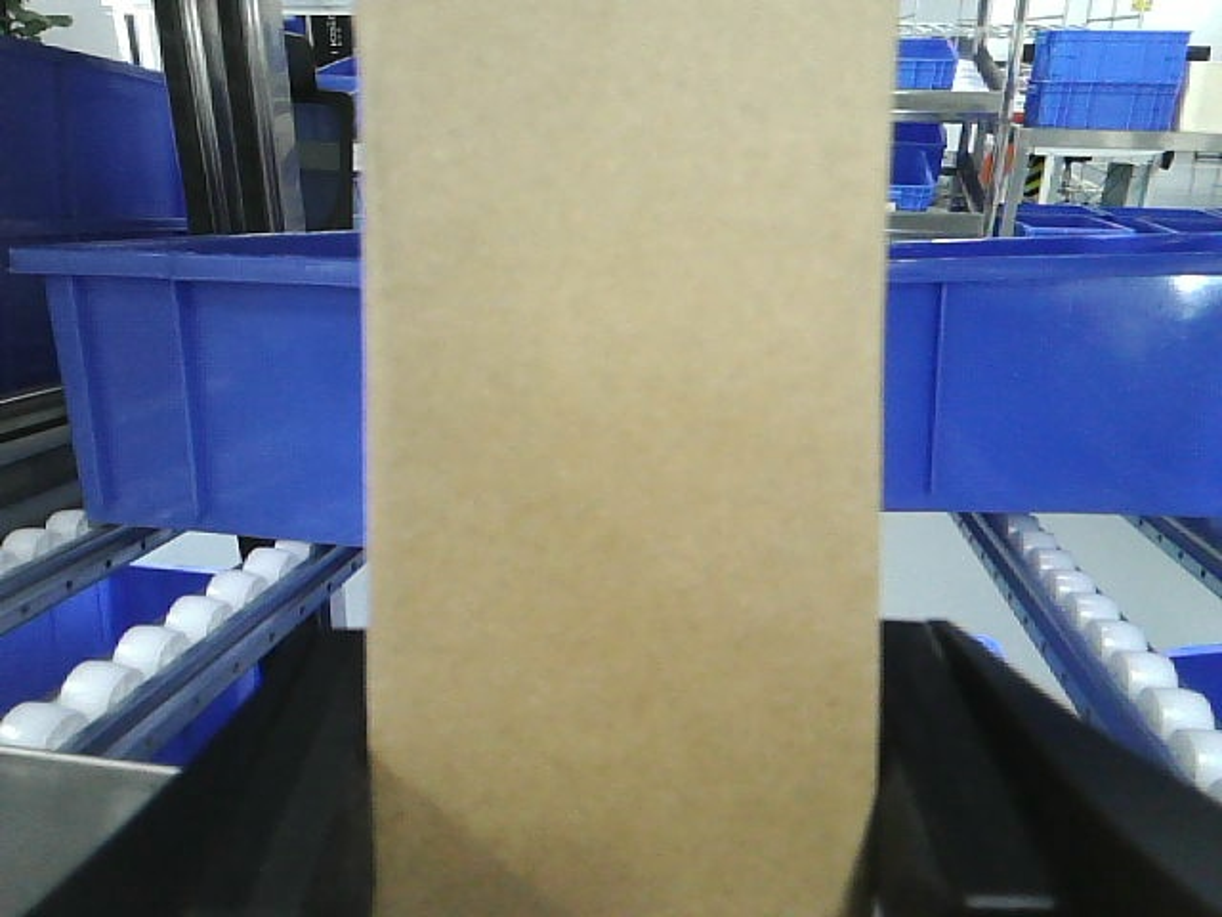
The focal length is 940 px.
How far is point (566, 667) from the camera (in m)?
0.085
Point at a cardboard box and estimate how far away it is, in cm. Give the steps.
Position in the image: (627, 459)
Endpoints: (367, 458), (881, 458)
Span in pixels = 881 - 367 = 514 px
Physical span ≈ 4.5 cm
Distance from the camera = focal length × physical span / span in pixels = 940 × 4.5 / 514 = 8.2 cm
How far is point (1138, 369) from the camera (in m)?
0.600
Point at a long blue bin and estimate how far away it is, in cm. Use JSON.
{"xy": [189, 383], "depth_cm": 55.8}
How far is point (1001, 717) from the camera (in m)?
0.085
